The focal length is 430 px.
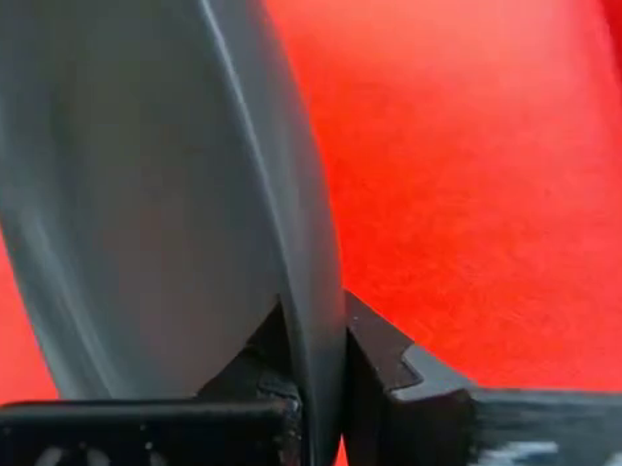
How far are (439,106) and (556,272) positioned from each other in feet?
0.28

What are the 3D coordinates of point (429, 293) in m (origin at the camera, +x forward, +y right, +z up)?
(0.189, 0.051, -0.026)

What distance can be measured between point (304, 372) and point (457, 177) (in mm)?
147

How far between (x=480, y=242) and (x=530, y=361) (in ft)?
0.17

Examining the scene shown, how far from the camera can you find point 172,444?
1.34 inches

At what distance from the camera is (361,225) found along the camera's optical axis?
200 millimetres

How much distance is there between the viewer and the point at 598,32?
179 millimetres

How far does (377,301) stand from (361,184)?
0.178 ft

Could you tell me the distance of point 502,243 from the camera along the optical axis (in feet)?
0.60

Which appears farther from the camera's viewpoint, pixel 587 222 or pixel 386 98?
pixel 386 98

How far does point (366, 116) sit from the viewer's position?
0.20m

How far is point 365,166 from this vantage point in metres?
0.20

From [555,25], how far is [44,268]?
0.24m

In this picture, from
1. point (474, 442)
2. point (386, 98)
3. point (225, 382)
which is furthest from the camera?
point (386, 98)

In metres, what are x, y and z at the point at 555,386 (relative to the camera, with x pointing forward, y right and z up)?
(0.173, 0.094, -0.059)

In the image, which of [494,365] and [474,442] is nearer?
[474,442]

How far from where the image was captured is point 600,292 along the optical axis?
172 millimetres

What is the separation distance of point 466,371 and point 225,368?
0.14 metres

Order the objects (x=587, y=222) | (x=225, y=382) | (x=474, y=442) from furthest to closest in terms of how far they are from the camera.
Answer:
(x=587, y=222) → (x=225, y=382) → (x=474, y=442)

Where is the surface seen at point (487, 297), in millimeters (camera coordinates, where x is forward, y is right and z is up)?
(182, 72, -27)

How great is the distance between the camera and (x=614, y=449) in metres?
0.04

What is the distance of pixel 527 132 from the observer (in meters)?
0.18

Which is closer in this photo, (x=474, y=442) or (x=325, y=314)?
(x=474, y=442)
